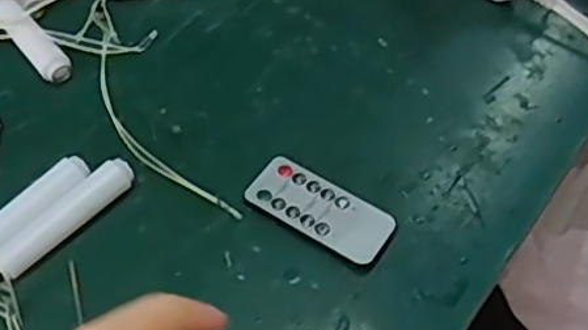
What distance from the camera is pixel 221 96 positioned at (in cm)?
48.5

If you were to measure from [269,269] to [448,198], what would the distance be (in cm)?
11.7

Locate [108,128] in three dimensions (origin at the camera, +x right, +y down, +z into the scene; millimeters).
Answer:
(-116, -22, 464)

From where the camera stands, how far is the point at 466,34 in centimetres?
53.2

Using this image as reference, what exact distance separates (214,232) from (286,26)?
17.9cm

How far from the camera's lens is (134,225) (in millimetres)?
423

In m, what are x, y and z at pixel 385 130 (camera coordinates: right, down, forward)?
(0.058, -0.022, 0.473)

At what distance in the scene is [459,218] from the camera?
1.421 feet

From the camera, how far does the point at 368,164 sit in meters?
0.454

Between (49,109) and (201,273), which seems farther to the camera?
(49,109)

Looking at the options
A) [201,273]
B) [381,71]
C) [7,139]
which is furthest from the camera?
[381,71]

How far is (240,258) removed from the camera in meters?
0.413

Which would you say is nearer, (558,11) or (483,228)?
(483,228)

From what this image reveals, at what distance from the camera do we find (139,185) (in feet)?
1.439

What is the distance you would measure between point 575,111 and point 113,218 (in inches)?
12.00

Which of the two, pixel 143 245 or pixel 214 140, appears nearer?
pixel 143 245

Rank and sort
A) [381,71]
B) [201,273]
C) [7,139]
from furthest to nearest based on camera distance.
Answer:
[381,71] → [7,139] → [201,273]

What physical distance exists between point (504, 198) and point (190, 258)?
188 millimetres

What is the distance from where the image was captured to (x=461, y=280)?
16.10 inches

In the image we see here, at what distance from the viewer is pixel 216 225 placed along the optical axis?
16.74 inches

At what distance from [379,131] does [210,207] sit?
0.391ft

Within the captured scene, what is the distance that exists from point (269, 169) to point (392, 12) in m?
0.175

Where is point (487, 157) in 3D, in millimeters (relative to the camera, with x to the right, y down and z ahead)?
(121, -4, 467)
